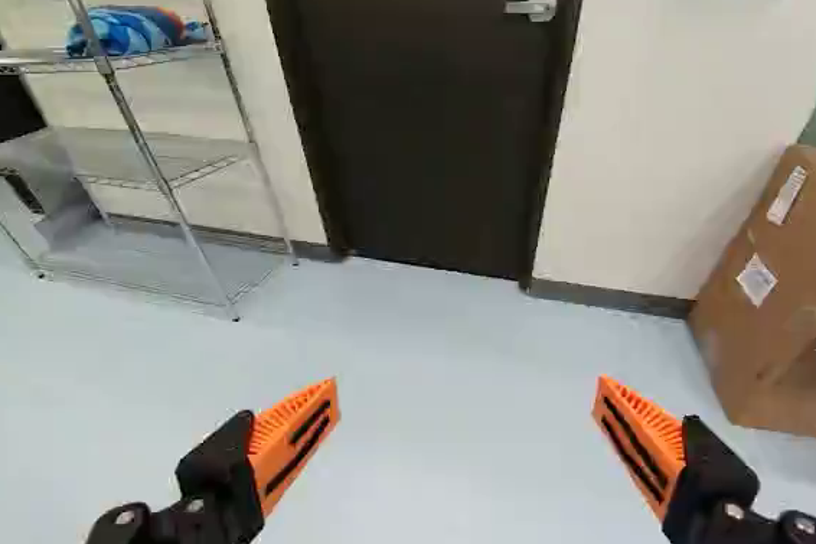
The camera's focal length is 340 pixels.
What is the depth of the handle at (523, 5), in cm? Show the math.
Physical span ≈ 14.3 cm
Edges: (505, 5), (557, 5)
Apparent span = 557 - 505 = 52 px
Distance = focal length * physical span / apparent span = 340 * 14.3 / 52 = 93.5 cm
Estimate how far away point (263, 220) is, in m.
1.634
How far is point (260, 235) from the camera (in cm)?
168.9
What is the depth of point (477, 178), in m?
1.315
